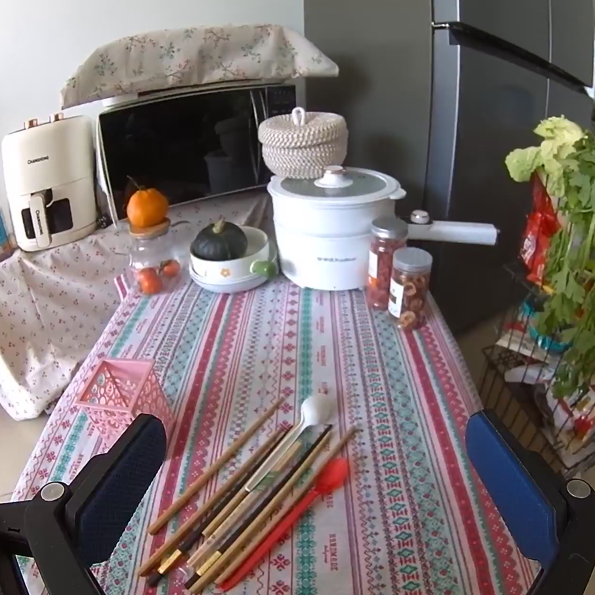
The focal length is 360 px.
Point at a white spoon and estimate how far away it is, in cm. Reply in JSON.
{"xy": [318, 406], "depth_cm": 41.4}
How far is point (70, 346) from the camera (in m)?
0.725
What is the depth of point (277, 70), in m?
0.650
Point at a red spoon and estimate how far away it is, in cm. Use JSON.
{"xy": [334, 473], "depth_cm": 34.3}
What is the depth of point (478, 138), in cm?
65.1
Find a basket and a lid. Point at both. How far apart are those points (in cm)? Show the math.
Basket: at (302, 142), depth ≈ 57.3 cm
Lid: at (408, 259), depth ≈ 50.2 cm
Gap in the image plane ≈ 26.9 cm
Depth gap = 57.3 - 50.2 = 7.1 cm
Distance = √(gap in the image plane² + depth gap²) = √(26.9² + 7.1²) = 27.8 cm
